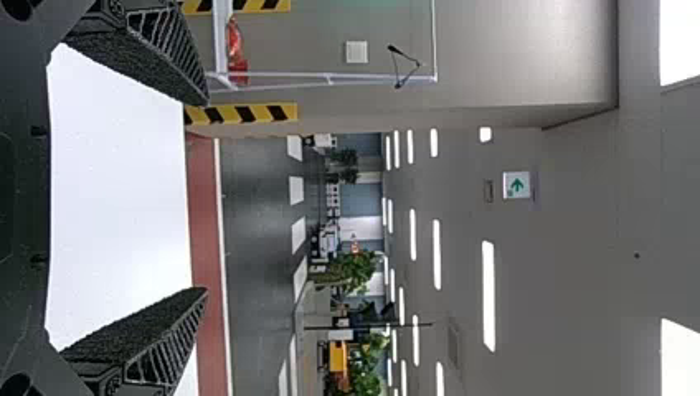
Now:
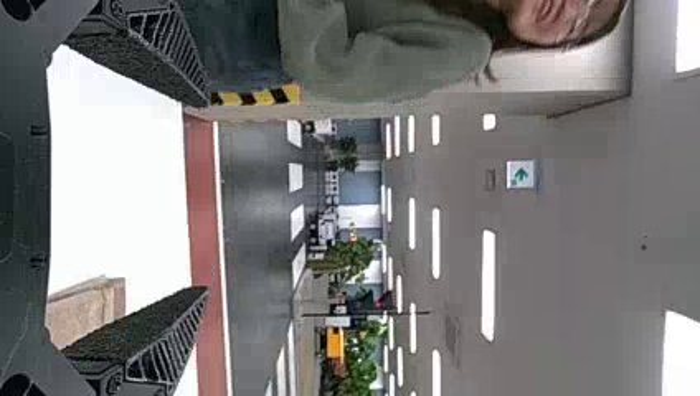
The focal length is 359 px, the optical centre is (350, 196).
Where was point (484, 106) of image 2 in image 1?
[479, 119]
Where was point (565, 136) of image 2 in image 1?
[558, 147]
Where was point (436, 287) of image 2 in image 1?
[438, 298]
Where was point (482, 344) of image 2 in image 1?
[485, 354]
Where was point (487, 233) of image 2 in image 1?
[486, 244]
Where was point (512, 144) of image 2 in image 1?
[508, 155]
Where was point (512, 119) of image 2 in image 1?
[507, 131]
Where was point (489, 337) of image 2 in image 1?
[492, 347]
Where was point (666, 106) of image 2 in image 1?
[652, 117]
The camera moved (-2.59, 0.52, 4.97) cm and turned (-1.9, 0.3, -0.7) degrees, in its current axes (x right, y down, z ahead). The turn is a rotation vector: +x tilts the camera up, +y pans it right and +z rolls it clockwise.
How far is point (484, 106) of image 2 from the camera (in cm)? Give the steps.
Same point in image 1: (479, 119)
Lens distortion: small
Without the rotation = (479, 119) rotated by (1.9, -0.3, 0.7) degrees = (479, 108)
Disparity in x = 479 − 484 = -5 px, too small to triangulate
Depth ≈ 242.2 cm
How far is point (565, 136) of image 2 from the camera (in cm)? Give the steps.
Same point in image 1: (558, 147)
Lens distortion: small
Without the rotation = (558, 147) rotated by (1.9, -0.3, 0.7) degrees = (557, 138)
Disparity in x = 557 − 565 = -8 px, too small to triangulate
Depth ≈ 265.2 cm
